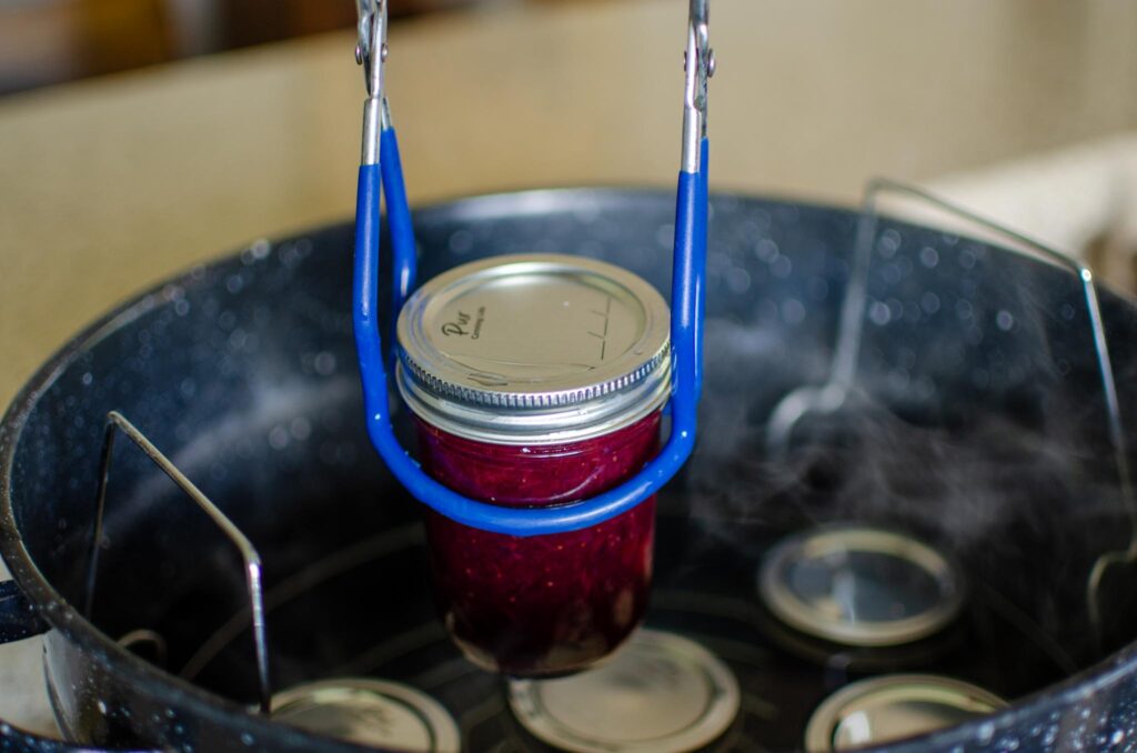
Identify the one closer to the camera: the blue rubber grip seen at 561,513 or the spot at pixel 237,212.
[1] the blue rubber grip seen at 561,513
[2] the spot at pixel 237,212
[1]
Identify the one closer to the camera: the spot at pixel 6,365 or the metal jar lid seen at 533,350.
[1] the spot at pixel 6,365
[2] the metal jar lid seen at 533,350
[2]
Identify the one closer to the camera: the spot at pixel 771,605 or the spot at pixel 203,212.
[1] the spot at pixel 203,212
[2] the spot at pixel 771,605
[2]
Work out how far the metal jar lid seen at 533,350 is from the blue rubber grip seen at 561,513.
[1] 9.5 centimeters
[2] 4.8 centimeters
[3] 2.5 centimeters
[4] 1.3 centimeters
[2]
If I drew a straight line from the spot at pixel 6,365 to the spot at pixel 203,212, how long would it be?
[1] 13.6 centimeters
[2] 21.2 centimeters
[3] 8.7 centimeters
[1]
need distance the spot at pixel 237,212 to the spot at pixel 771,605
[1] 27.1 centimeters
[2] 12.9 centimeters
[3] 56.7 centimeters
[4] 6.2 centimeters
[1]
